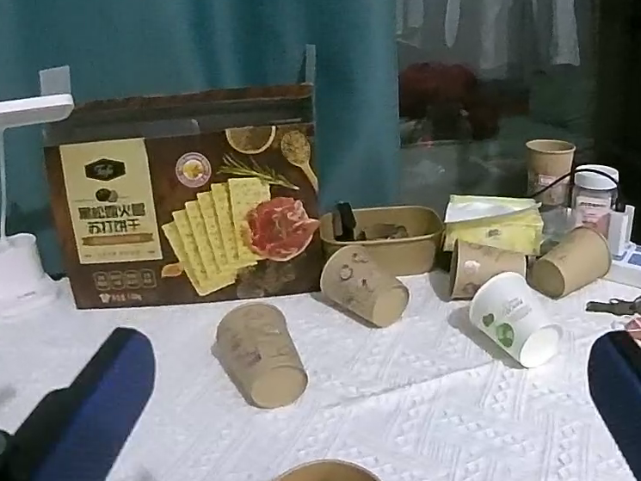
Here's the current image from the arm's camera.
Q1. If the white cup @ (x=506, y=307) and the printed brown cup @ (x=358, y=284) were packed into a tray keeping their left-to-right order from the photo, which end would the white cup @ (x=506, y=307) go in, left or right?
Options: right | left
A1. right

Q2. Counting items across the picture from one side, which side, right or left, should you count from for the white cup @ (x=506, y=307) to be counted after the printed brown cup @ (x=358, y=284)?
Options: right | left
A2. left

